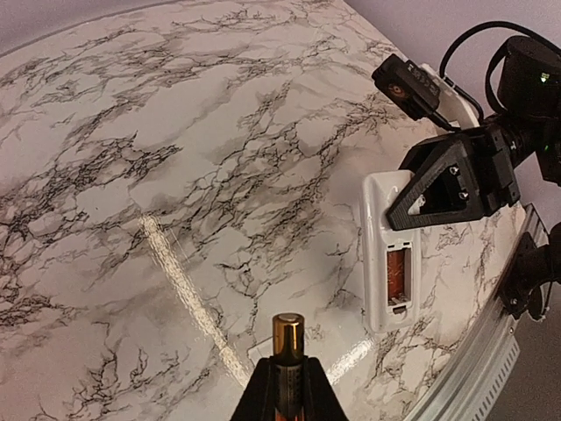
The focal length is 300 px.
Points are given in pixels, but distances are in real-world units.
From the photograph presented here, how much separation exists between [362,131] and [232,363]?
34.0 centimetres

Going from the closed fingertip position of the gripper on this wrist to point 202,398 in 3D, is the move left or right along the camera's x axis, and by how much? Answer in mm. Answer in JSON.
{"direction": "left", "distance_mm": 73}

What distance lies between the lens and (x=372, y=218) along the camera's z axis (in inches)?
8.35

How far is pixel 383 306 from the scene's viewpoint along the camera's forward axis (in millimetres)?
218

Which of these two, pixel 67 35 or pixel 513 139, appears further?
pixel 67 35

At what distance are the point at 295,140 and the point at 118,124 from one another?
21.2 cm

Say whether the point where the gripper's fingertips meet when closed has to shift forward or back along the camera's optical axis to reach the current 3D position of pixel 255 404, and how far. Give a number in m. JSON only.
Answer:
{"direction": "back", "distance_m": 0.029}

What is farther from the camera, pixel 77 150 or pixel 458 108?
pixel 77 150

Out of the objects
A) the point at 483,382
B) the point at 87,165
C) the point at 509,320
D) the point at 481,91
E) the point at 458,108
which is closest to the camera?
the point at 458,108

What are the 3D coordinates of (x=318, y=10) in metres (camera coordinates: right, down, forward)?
(0.071, -0.450, 0.540)

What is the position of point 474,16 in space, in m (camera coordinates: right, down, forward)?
(0.398, -0.423, 0.438)

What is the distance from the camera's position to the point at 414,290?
8.65 inches

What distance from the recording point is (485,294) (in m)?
0.36

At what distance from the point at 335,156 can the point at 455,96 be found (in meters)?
0.18

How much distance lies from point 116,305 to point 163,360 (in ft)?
0.20

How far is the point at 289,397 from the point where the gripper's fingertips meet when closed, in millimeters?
11

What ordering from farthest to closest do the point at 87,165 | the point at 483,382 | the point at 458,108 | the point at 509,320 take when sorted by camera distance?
the point at 509,320, the point at 483,382, the point at 87,165, the point at 458,108

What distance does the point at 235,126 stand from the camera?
336 millimetres

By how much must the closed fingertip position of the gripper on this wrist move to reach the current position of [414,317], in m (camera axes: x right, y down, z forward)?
(0.106, 0.032, 0.130)

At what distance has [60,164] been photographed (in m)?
0.25

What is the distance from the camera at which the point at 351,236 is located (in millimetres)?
325

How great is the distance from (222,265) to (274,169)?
4.86 inches

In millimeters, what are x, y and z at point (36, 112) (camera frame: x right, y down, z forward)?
(-306, -128, 258)

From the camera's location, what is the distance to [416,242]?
0.709ft

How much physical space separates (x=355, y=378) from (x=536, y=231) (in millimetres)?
547

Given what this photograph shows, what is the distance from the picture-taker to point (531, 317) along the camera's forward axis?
380mm

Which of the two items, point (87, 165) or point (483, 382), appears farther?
point (483, 382)
